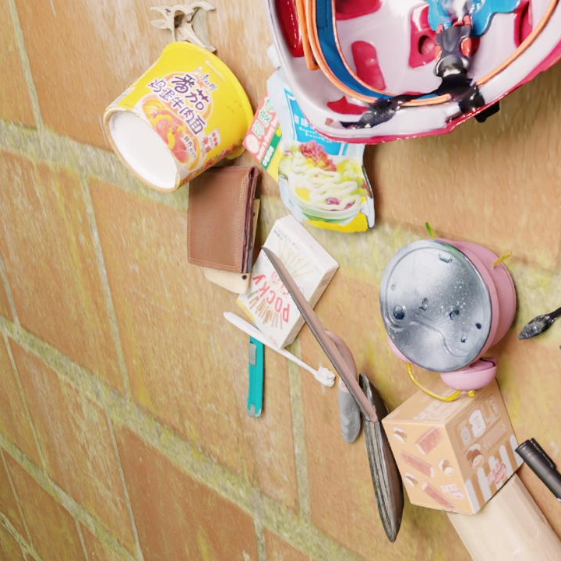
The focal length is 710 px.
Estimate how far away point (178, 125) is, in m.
0.718
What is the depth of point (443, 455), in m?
0.651
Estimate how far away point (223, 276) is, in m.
0.854
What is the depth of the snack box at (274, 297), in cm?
83.8
